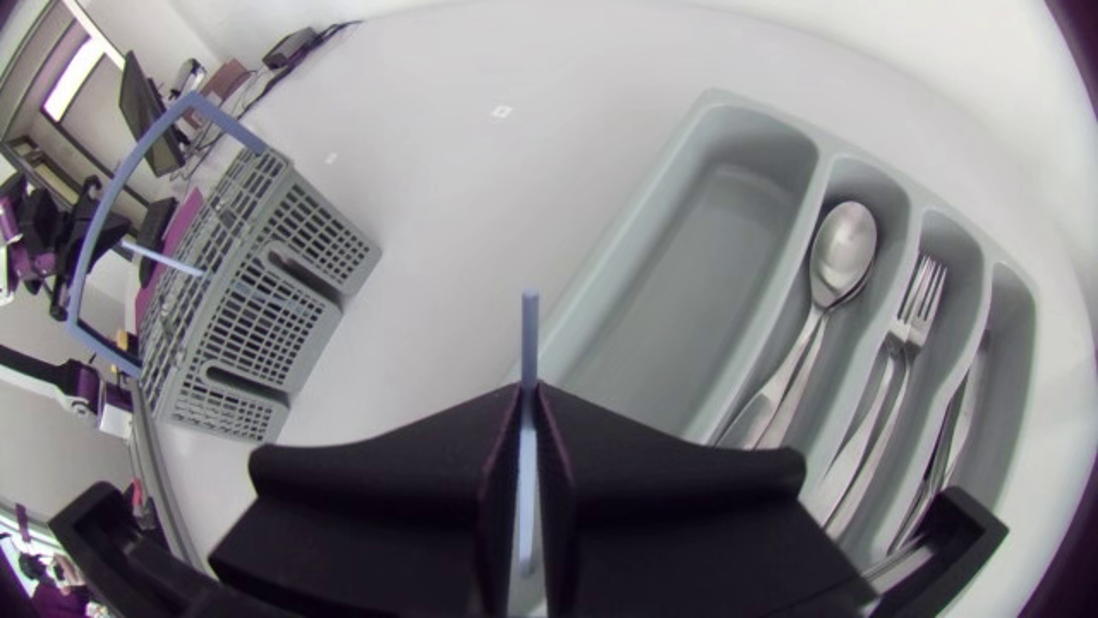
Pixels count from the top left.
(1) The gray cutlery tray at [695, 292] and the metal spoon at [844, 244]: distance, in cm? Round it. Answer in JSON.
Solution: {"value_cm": 10}
